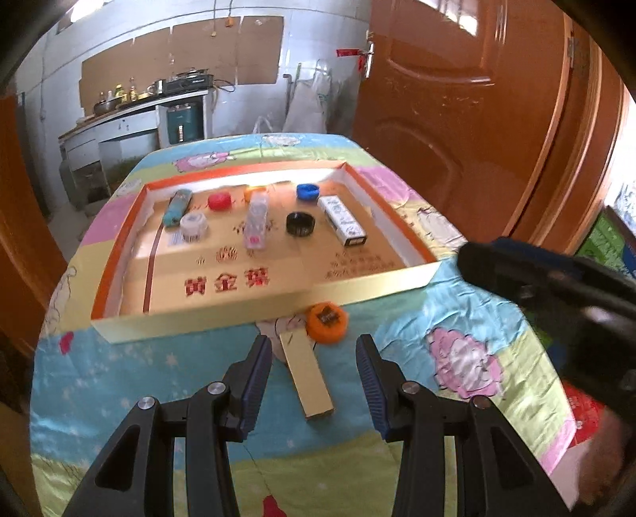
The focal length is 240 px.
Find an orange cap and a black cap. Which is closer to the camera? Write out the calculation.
Orange cap: at (326, 321), depth ~ 17.5 cm
Black cap: at (300, 224), depth ~ 24.4 cm
Comparison: 17.5 < 24.4
Closer to the camera: orange cap
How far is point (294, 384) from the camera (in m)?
0.14
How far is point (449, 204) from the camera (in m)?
0.59
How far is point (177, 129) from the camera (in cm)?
123.7
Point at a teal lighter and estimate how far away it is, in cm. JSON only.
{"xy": [177, 207], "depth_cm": 25.1}
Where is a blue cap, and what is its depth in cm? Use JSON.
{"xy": [307, 192], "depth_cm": 29.3}
